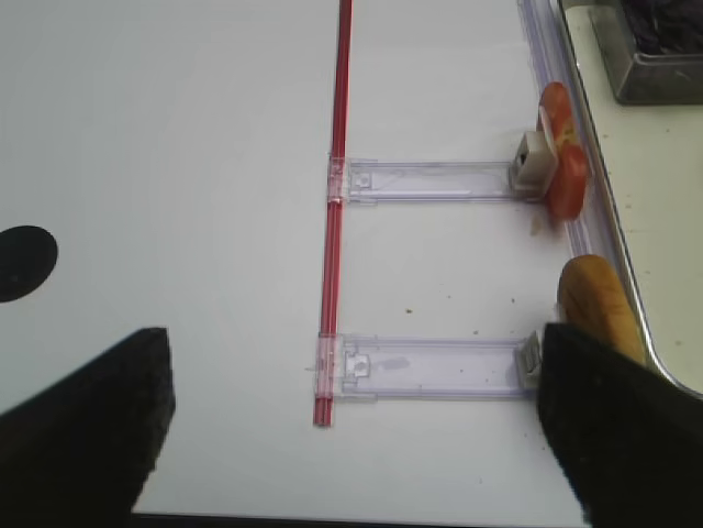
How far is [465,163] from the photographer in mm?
400

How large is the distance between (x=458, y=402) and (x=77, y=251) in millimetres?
273

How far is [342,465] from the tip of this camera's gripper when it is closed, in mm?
203

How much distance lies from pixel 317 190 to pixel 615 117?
0.236 metres

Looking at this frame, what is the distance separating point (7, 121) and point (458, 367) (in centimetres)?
40.2

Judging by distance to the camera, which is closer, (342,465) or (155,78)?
(342,465)

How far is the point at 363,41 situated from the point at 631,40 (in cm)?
21.0

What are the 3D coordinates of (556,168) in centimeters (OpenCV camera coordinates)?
(12.7, -4.4, 33.8)

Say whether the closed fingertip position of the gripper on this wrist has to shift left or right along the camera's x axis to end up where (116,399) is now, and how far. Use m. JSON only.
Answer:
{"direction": "left", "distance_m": 0.039}

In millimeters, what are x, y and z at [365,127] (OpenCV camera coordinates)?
(10, -88, 421)

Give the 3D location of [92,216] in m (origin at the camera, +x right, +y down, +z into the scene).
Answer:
(-0.187, -0.016, 0.390)

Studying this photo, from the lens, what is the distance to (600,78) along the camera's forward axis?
1.435 ft

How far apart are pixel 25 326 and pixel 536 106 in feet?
1.300

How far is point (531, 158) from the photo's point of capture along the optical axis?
13.88 inches

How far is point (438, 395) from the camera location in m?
0.316

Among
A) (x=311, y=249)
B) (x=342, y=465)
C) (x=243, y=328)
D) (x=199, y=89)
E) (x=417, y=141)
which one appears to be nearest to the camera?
(x=342, y=465)

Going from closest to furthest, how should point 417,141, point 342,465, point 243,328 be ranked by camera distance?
point 342,465 < point 243,328 < point 417,141

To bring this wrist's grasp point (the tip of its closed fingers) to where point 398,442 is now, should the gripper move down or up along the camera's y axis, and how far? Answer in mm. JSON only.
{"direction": "down", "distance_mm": 86}

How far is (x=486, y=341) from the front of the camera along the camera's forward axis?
0.331m

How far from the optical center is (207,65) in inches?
18.25

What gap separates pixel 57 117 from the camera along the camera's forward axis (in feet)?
1.443

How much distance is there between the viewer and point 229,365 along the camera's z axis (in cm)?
32.9

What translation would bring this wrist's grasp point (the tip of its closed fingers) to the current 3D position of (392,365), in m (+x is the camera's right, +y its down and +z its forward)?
(0.023, 0.049, 0.204)

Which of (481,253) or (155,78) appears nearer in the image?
(481,253)

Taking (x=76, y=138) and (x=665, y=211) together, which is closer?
(x=665, y=211)

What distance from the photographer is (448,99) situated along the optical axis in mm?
433

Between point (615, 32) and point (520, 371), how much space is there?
0.403 metres
